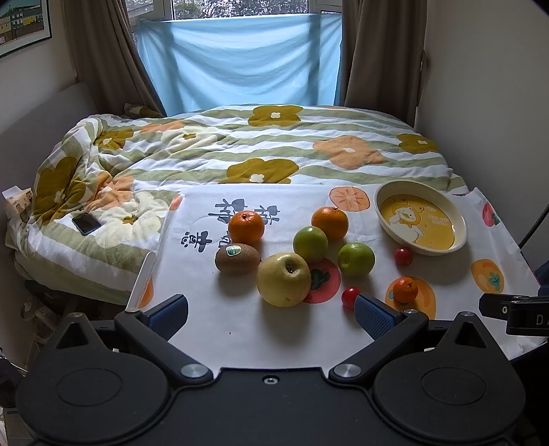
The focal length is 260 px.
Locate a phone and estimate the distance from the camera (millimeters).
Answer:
(86, 223), 742 millimeters

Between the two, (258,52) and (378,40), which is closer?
(378,40)

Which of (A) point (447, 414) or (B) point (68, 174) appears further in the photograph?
(B) point (68, 174)

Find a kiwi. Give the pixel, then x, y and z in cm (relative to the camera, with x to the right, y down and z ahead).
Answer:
(237, 258), at (-5.2, 5.0, 35.9)

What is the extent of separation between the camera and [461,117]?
97.6cm

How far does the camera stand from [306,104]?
1644 mm

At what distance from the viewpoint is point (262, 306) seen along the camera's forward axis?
34.0 cm

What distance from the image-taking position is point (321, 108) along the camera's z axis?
4.248 feet

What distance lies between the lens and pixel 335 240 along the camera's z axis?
42.4 centimetres

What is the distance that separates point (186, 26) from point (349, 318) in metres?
1.769

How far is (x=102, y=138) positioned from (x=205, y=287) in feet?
3.899

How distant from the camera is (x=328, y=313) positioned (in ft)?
1.085

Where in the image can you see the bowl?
(387,198)

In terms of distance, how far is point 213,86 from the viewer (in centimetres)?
152.6

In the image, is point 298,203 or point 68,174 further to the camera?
point 68,174

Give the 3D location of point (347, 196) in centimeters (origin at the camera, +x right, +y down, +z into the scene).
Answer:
(14.9, -5.5, 51.1)

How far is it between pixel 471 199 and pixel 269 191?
0.492 metres

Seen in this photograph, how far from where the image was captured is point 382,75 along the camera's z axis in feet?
4.339

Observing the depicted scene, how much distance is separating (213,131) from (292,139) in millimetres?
390

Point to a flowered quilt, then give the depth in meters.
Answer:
(241,149), 1.052 meters

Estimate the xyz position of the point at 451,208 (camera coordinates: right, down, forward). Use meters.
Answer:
(0.366, -0.035, 0.446)

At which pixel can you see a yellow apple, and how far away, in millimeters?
[283, 280], 308 millimeters
